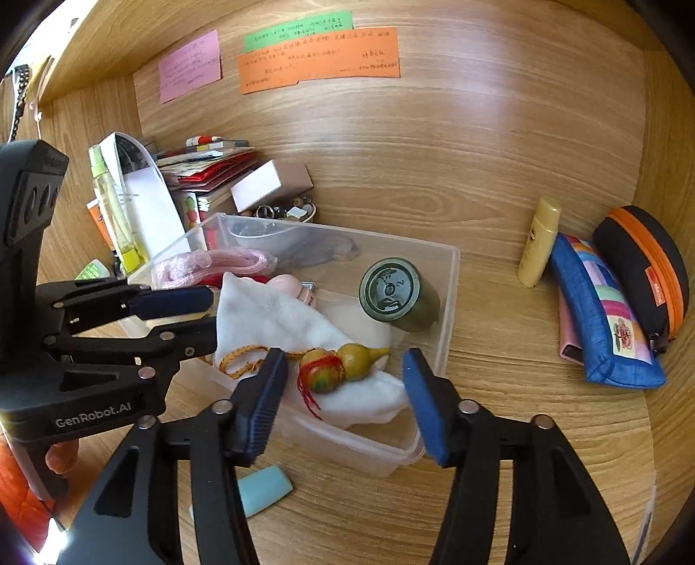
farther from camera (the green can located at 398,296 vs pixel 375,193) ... Pixel 375,193
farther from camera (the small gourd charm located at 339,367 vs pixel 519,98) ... Pixel 519,98
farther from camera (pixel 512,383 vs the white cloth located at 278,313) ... Pixel 512,383
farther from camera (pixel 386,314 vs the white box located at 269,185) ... The white box located at 269,185
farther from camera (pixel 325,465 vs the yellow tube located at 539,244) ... The yellow tube located at 539,244
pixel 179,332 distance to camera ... 10.9 centimeters
